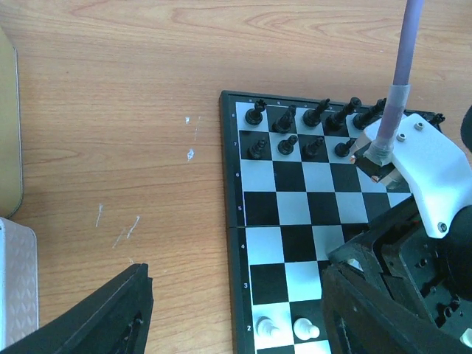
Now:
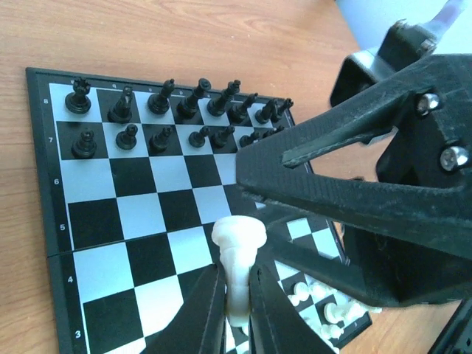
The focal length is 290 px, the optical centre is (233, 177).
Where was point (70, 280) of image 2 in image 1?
[242, 247]
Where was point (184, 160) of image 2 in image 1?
[330, 167]
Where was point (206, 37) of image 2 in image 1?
[355, 54]
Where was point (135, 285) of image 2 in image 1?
[285, 261]
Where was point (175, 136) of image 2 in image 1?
[324, 146]
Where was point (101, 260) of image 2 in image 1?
[263, 237]
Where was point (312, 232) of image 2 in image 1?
hidden
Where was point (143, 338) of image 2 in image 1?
[288, 302]
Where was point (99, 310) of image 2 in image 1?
[260, 272]
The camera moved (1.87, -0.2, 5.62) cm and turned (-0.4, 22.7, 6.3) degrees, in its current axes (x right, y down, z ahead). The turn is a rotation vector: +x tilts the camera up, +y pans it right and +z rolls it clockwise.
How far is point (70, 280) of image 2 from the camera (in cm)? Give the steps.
Same point in image 1: (242, 247)
Lens distortion: small
With the camera's turn undone = (242, 247) rotated by (0.4, -22.7, -6.3) degrees = (131, 254)
Disparity in x = 131 - 70 = 61 px
Pixels from centre = 131 - 233 = -102 px
Depth = (focal length * move right - pixels from centre * move ahead) / disparity = (290 * 1.87 - (-102) * 5.62) / 61 = (542.3 - (-573.24)) / 61 = 1115.54 / 61 = 18.3 cm
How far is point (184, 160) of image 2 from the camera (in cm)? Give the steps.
Same point in image 1: (330, 167)
Lens distortion: small
With the camera's turn undone = (330, 167) rotated by (0.4, -22.7, -6.3) degrees = (210, 162)
Disparity in x = 210 - 184 = 26 px
Pixels from centre = 210 - 233 = -23 px
Depth = (focal length * move right - pixels from centre * move ahead) / disparity = (290 * 1.87 - (-23) * 5.62) / 26 = (542.3 - (-129.26)) / 26 = 671.56 / 26 = 25.8 cm
